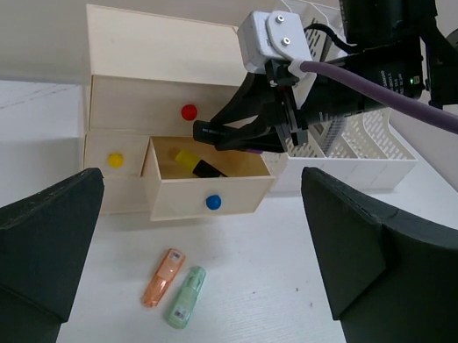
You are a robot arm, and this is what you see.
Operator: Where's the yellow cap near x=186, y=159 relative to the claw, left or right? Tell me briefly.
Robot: left
